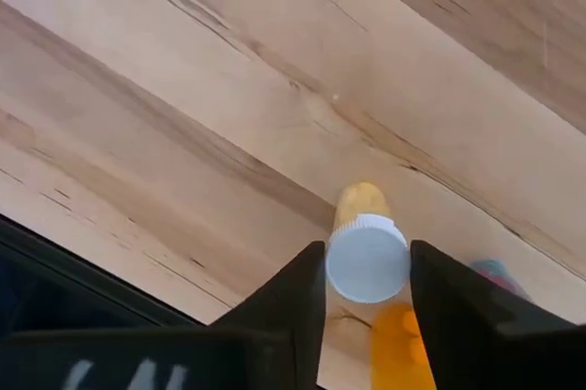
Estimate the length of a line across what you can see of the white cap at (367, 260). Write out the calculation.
Physical span: about 2.7 cm
Edge pixels: (367, 213), (367, 302)
Span in the image = 302 - 213 = 89 px
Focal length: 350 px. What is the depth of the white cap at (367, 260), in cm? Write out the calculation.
Depth = focal length * physical span / span in the image = 350 * 2.7 / 89 = 10.6 cm
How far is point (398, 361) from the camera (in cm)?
16.7
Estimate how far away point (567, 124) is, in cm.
15.3
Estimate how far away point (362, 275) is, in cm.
10.5
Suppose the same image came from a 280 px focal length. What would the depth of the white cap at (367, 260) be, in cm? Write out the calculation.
Depth = focal length * physical span / span in the image = 280 * 2.7 / 89 = 8.5 cm
